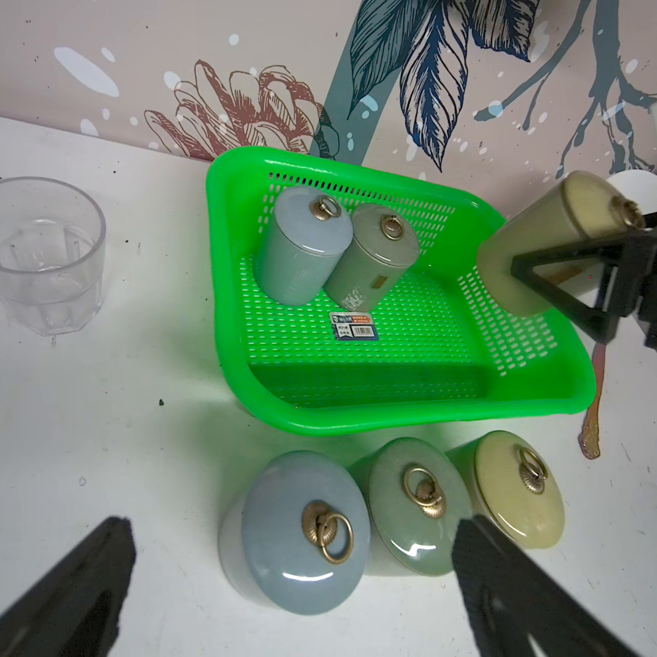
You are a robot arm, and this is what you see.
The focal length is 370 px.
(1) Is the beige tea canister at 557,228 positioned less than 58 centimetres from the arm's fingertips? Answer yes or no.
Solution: yes
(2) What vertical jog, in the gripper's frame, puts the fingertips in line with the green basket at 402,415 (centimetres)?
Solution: It's 8.6 centimetres down in the gripper's frame.
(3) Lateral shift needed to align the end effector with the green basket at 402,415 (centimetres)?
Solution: 7.5 centimetres to the right, roughly.
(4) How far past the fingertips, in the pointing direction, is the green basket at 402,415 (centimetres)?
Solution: Roughly 14.2 centimetres ahead of the tips.
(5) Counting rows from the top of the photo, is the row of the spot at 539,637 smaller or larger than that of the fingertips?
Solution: The row number is larger for the spot at 539,637.
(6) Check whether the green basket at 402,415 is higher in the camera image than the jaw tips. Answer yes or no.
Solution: Yes.
